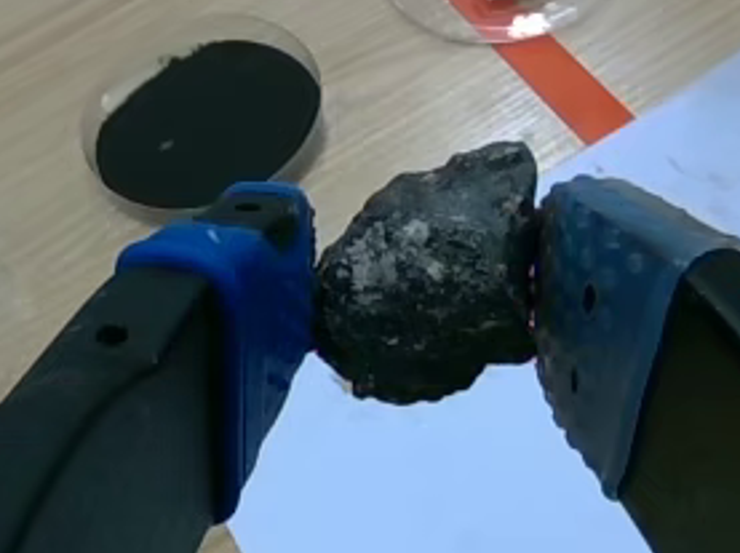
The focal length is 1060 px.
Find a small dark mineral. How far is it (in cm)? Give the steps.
Position in the image: (423, 287)
Opposite edges: (426, 172), (426, 399)
Size in pixels = 399 - 172 = 227 px
Real size ~ 3.0 cm
Distance = focal length * real size / size in pixels = 1060 * 3.0 / 227 = 14.0 cm
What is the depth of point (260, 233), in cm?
12.3
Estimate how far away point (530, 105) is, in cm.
36.8
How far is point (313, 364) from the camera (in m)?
0.326
